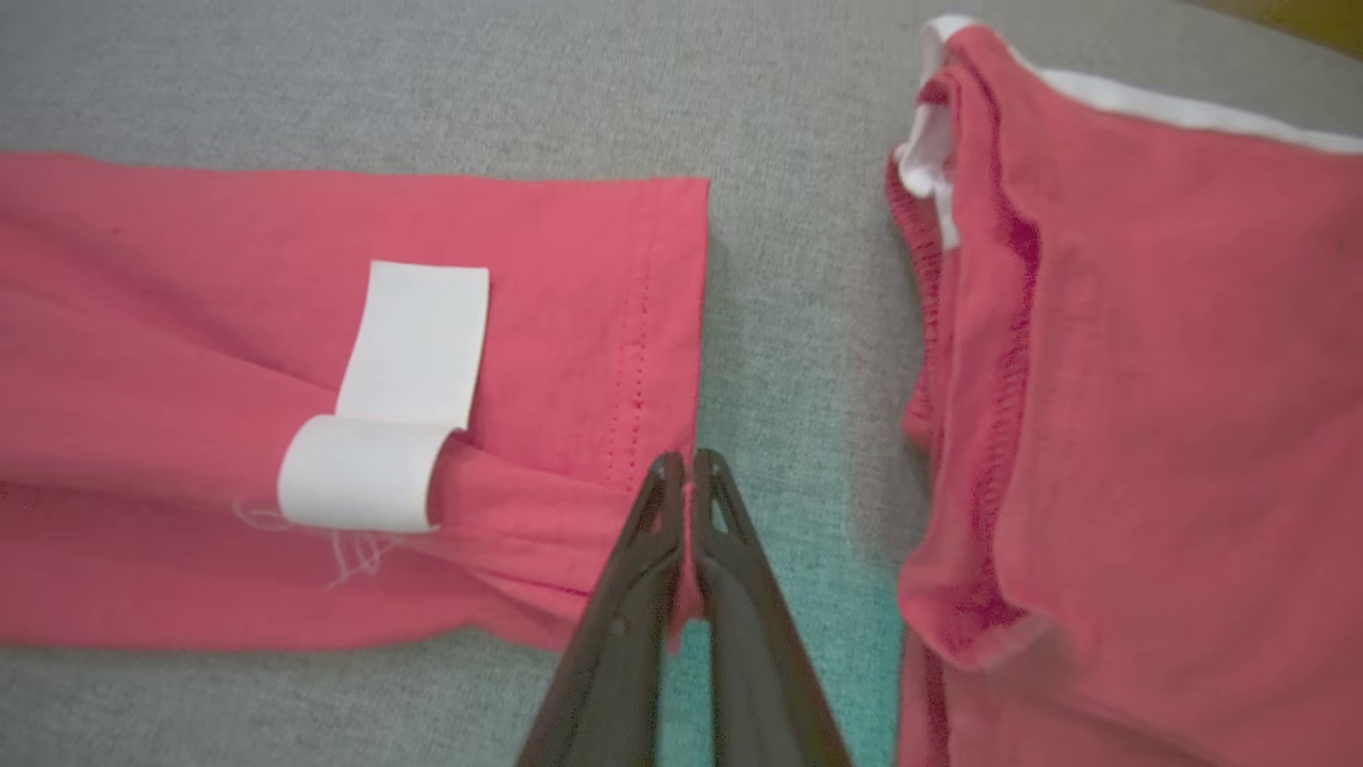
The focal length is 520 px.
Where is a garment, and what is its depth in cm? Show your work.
Position in the image: (186, 273)
Endpoints: (336, 647), (354, 174)
Apparent span = sqrt((354 - 336)^2 + (647 - 174)^2) = 473 px
Actual span: about 11.0 cm
Distance = focal length * actual span / apparent span = 520 * 11.0 / 473 = 12.1 cm
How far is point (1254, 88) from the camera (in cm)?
18.3
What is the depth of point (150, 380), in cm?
10.1
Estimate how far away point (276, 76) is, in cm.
15.9
